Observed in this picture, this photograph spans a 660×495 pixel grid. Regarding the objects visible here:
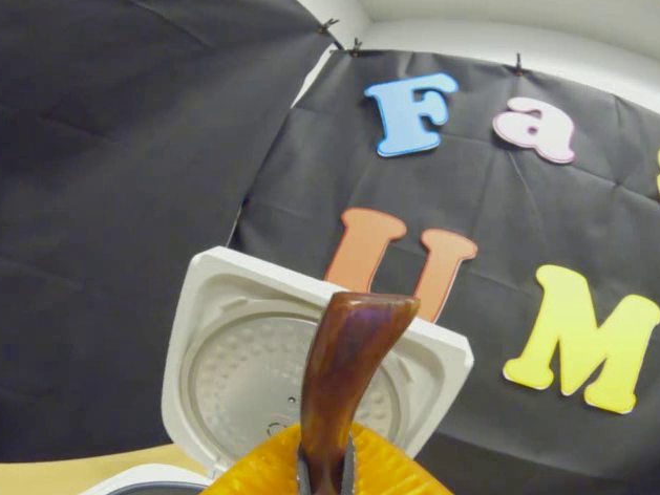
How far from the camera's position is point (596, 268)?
58.9 centimetres

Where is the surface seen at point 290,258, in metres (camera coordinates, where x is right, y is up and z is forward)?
(-0.095, -0.029, 0.799)

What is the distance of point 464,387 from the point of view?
59.0cm

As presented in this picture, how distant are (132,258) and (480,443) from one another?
34.50 inches

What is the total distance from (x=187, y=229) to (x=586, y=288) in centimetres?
91.9

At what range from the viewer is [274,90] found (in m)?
0.916

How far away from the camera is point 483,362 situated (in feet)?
1.971

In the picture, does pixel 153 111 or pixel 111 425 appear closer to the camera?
pixel 111 425

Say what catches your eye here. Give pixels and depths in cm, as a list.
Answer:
- open lid (236, 369): 22.2 cm
- wooden spoon (343, 369): 9.5 cm

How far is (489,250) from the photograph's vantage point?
2.261 feet

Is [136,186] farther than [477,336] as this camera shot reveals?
Yes

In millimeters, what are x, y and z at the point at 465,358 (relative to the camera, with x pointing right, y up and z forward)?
(95, -84, 208)

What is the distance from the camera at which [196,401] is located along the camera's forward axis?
0.725ft

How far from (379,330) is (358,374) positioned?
17 millimetres

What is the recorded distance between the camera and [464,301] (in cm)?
66.3

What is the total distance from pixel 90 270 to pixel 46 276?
5.98 inches

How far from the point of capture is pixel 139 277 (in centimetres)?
65.2

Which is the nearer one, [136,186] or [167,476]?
[167,476]
